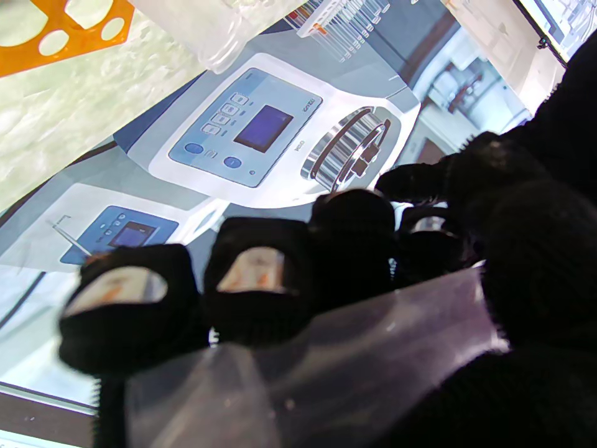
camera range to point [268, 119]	73.4 centimeters.
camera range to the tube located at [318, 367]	6.4 centimeters.
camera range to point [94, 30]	19.9 centimeters.
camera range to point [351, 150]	80.2 centimeters.
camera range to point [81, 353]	6.0 centimeters.
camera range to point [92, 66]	30.9 centimeters.
